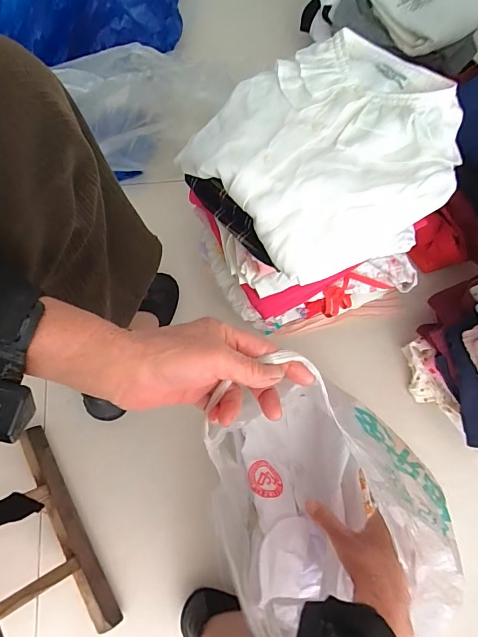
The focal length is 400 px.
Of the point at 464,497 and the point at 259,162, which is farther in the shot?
the point at 464,497

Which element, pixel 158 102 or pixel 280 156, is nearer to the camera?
pixel 280 156

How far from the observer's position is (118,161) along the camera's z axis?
2.186 ft

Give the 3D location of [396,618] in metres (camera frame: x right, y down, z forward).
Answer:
(0.122, 0.233, 0.318)

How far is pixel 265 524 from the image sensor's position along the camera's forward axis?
18.53 inches

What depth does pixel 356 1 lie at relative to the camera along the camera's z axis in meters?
0.77

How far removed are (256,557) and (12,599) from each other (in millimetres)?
293

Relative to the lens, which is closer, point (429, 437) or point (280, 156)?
point (280, 156)

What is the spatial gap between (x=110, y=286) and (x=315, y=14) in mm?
729

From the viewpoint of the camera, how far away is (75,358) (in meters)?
0.26

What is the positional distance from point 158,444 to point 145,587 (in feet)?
0.63

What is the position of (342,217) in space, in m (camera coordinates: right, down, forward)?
(0.101, -0.100, 0.401)

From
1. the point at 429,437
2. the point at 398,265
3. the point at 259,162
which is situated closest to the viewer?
the point at 259,162

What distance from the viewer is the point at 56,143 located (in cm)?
28.3

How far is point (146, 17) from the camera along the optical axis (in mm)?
757

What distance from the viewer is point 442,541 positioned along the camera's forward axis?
0.41m

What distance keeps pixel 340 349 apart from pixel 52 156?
53.8 centimetres

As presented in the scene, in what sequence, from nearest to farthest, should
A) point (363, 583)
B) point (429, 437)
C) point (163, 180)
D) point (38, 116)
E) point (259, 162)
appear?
point (38, 116) < point (363, 583) < point (259, 162) < point (429, 437) < point (163, 180)

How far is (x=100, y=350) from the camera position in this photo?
25.7cm

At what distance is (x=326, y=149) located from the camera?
0.42 m

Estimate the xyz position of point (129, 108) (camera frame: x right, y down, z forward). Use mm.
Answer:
(-174, -332, 632)

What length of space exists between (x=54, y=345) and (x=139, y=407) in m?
0.07

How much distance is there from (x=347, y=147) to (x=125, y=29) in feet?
1.96
